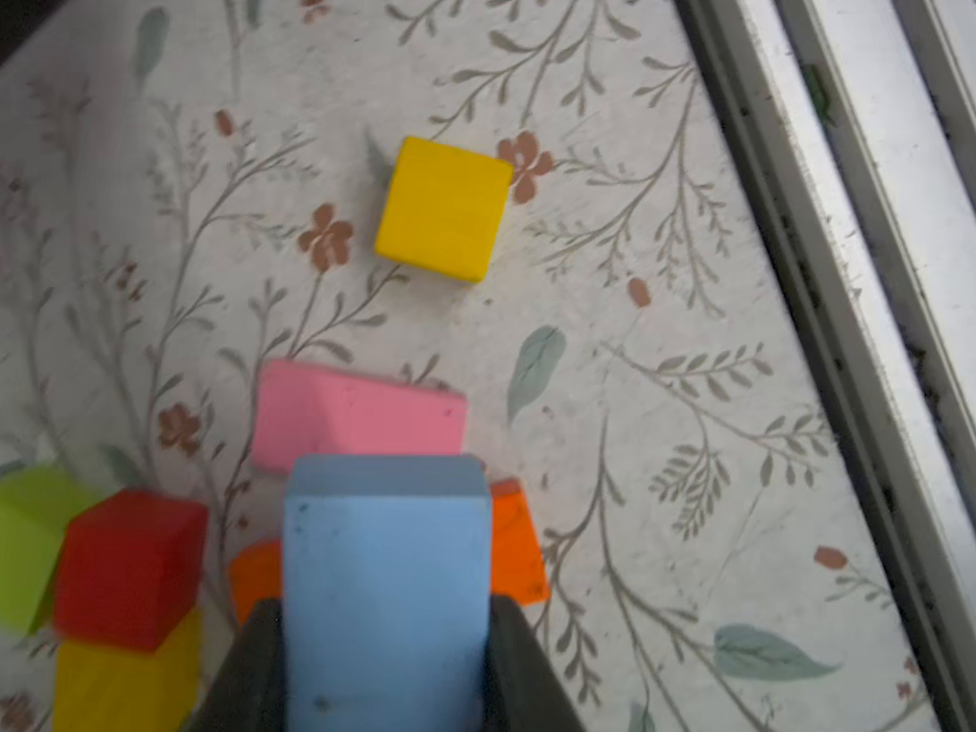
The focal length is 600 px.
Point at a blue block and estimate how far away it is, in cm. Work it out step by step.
Pixel: (390, 523)
Edge pixels: (285, 642), (485, 644)
Span in pixels = sqrt((485 - 285)^2 + (644 - 642)^2) = 200 px
True span: about 2.6 cm
Distance from the camera = focal length * true span / span in pixels = 600 * 2.6 / 200 = 7.8 cm
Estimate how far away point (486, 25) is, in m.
0.182
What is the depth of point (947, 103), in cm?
17.2
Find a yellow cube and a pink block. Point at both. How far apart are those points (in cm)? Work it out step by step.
Yellow cube: pixel (450, 188), depth: about 15.8 cm
Pink block: pixel (324, 411), depth: about 16.8 cm
Gap in the image plane: about 6.6 cm
Depth gap = 16.8 - 15.8 = 1.0 cm
Straight-line distance = sqrt(gap in the image plane^2 + depth gap^2) = sqrt(6.6^2 + 1.0^2) = 6.7 cm
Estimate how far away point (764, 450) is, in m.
0.172
